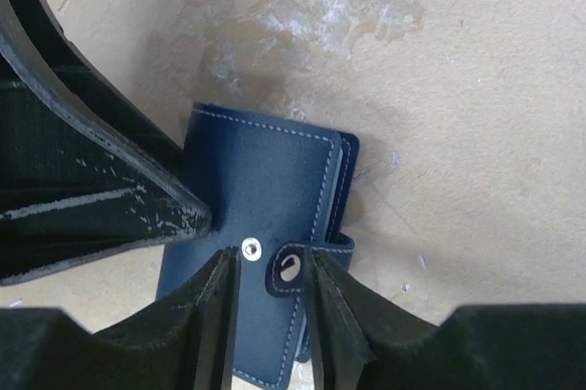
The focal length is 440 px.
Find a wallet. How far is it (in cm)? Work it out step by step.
Pixel: (267, 168)
Endpoints: (234, 373), (284, 120)
Size in pixels = √((284 - 234)² + (373 - 120)²) = 258 px
True size ≈ 10.7 cm
Distance = focal length · true size / size in pixels = 440 · 10.7 / 258 = 18.2 cm
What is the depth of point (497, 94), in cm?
16.9
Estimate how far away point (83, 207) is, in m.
0.149
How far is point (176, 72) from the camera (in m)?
0.214
